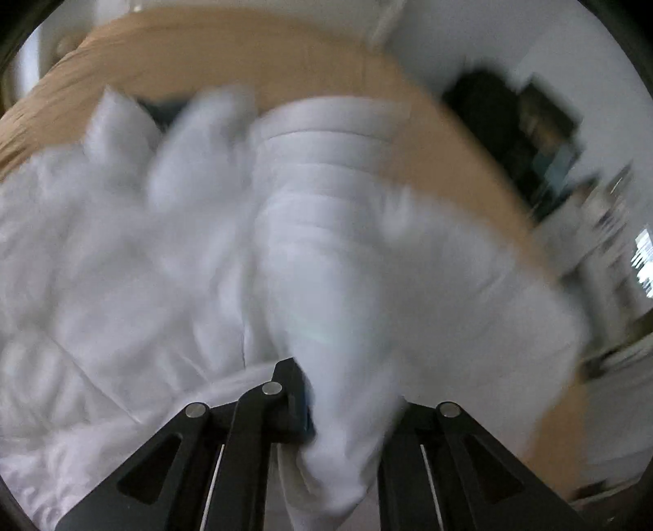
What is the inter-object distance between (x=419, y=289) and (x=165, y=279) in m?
0.20

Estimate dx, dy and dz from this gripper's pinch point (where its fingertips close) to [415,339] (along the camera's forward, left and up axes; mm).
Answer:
(55, -74, -17)

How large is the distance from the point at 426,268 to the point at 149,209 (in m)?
0.25

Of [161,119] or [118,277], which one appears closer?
[118,277]

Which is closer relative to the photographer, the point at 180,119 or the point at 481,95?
the point at 180,119

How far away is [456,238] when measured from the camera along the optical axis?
0.25 meters

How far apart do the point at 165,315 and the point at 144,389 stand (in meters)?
0.05

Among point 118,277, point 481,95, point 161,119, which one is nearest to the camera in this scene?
point 118,277

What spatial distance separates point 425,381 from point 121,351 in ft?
0.71

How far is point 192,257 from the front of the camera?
163 mm

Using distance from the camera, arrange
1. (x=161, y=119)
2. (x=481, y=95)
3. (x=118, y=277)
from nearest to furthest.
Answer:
(x=118, y=277) < (x=161, y=119) < (x=481, y=95)

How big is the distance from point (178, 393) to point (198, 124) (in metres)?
0.25

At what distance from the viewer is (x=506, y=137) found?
2.994 feet

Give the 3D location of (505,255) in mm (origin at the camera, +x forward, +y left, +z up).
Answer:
(279, -253, 26)

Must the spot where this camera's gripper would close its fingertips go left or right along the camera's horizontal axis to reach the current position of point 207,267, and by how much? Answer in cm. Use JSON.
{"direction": "left", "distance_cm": 7.9}

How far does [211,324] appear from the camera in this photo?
147mm

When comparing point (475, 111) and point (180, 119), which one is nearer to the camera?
point (180, 119)

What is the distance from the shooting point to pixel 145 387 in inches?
4.55

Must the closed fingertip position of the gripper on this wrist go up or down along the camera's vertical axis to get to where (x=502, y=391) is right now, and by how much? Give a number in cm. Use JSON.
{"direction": "down", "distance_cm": 8.2}

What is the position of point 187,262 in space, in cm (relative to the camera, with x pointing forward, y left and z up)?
(16.1, 9.6, 0.8)

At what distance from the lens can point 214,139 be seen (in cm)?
21.0

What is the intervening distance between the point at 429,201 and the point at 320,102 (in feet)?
0.53

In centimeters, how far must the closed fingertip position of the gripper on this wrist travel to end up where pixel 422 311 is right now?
10.9

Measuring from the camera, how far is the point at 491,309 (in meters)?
0.23

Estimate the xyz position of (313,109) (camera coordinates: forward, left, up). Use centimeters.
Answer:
(21.4, 0.9, 16.6)

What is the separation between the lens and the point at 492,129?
3.122 feet

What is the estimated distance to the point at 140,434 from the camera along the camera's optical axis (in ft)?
0.31
